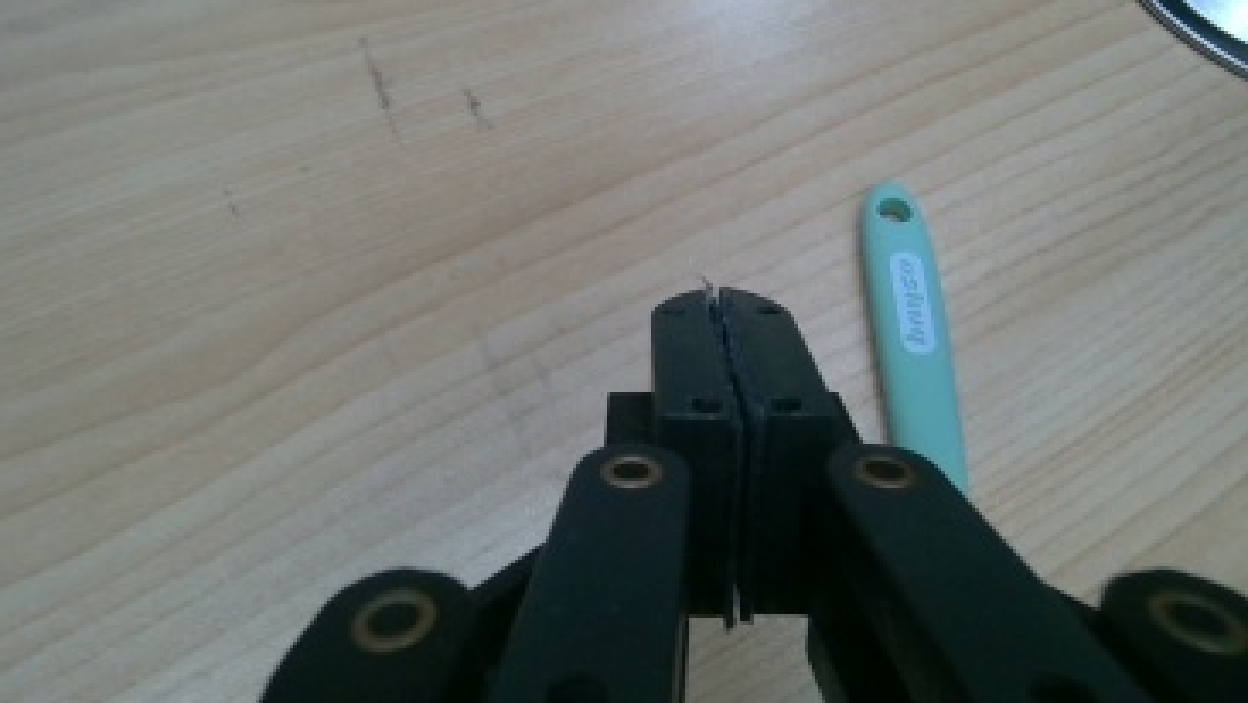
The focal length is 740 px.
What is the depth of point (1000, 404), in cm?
14.9
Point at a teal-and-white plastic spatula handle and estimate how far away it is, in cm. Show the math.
Position in the image: (905, 315)
Endpoints: (878, 346), (946, 336)
Size in the image = sqrt((946 - 878)^2 + (346 - 336)^2) = 69 px
Real size ≈ 1.4 cm
Depth = focal length * real size / size in the image = 740 * 1.4 / 69 = 15.0 cm
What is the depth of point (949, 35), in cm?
20.2
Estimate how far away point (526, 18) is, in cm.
20.8
